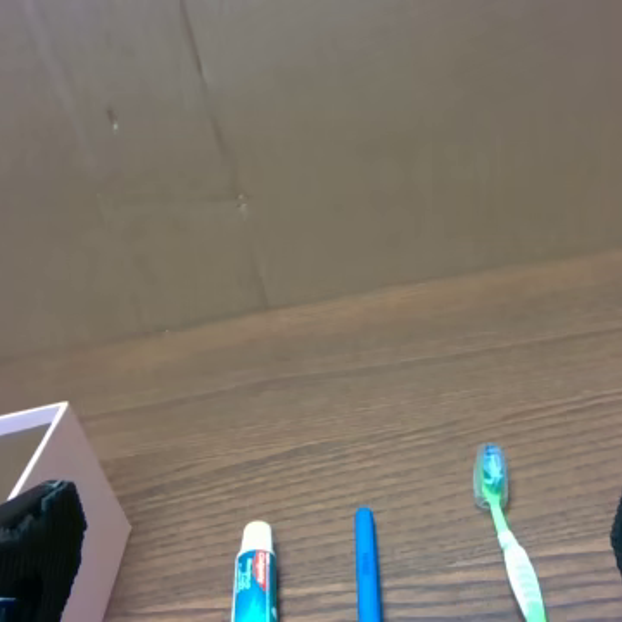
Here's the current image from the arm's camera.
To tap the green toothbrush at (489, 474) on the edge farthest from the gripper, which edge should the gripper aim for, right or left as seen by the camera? right
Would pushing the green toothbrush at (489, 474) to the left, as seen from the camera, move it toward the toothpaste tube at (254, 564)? yes
